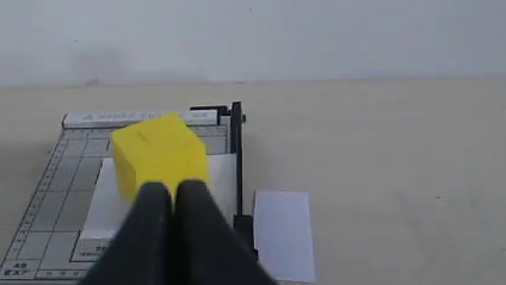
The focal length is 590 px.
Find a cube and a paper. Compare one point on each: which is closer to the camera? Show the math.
Cube: at (158, 149), depth ≈ 46.3 cm
Paper: at (282, 212), depth ≈ 52.8 cm
Comparison: 46.3 < 52.8
Closer: cube
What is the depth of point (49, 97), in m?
0.775
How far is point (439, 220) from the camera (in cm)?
50.2
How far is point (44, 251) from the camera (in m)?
0.461
